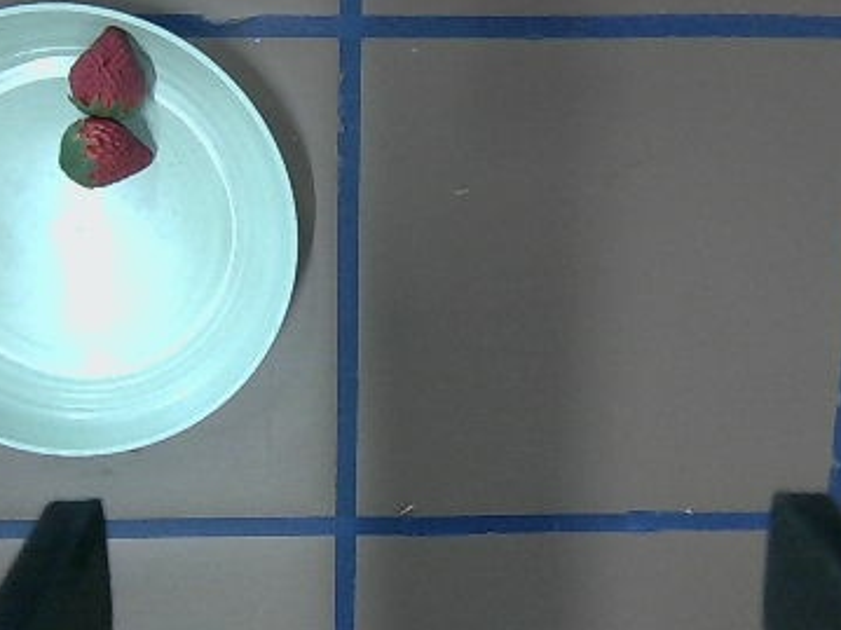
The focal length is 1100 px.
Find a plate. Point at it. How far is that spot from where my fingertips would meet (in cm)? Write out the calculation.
Where the fingertips would meet: at (435, 519), depth ≈ 15.9 cm
Plate: at (153, 354), depth ≈ 49.8 cm
Forward = object depth − fingertip depth = 49.8 − 15.9 = 33.9 cm
Right of the fingertips ≈ -10.4 cm
Down from the fingertips ≈ 0.7 cm
Distance = √(forward² + right² + down²) = √(33.9² + (-10.4)² + 0.7²) = 35.5 cm
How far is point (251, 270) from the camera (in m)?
0.48
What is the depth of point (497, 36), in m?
0.48
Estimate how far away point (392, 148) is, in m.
0.49
